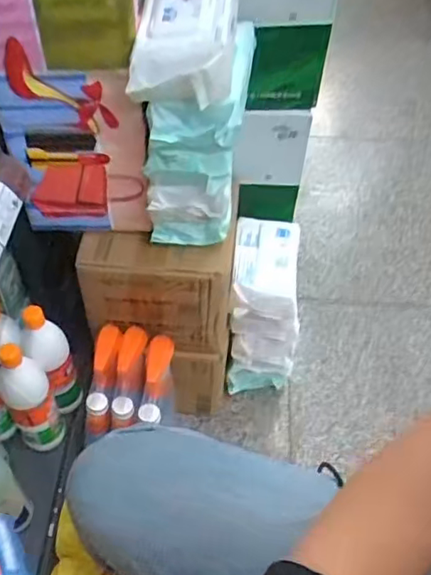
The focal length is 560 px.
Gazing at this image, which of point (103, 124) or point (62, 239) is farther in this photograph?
point (62, 239)

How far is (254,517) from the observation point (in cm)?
48.6

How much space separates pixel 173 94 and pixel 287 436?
0.666 metres

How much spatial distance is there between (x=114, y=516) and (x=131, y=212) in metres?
0.421

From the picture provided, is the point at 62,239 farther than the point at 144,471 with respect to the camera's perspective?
Yes

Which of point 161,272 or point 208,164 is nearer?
point 208,164

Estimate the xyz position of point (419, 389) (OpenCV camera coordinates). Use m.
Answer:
(0.378, 0.196, 1.096)

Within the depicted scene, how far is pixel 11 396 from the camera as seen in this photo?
72.4 centimetres

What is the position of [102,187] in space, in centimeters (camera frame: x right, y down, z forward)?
(-15.1, -13.0, 75.1)

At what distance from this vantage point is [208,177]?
2.253ft

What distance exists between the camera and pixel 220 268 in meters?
0.781

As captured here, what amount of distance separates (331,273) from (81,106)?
78.1cm

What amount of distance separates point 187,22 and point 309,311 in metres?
0.742

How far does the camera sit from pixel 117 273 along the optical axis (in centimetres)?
76.6

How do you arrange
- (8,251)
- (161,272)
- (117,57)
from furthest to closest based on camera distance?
(8,251)
(161,272)
(117,57)

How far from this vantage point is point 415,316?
1.195 meters

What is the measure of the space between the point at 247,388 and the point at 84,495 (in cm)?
57.4

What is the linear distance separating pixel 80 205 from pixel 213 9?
29.8 cm

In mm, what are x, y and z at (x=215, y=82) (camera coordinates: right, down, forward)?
(-2, -202, 591)

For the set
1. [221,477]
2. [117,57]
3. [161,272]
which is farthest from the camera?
[161,272]

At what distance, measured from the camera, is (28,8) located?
58.7 centimetres

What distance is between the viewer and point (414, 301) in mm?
1216

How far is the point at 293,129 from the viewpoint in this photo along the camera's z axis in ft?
2.838
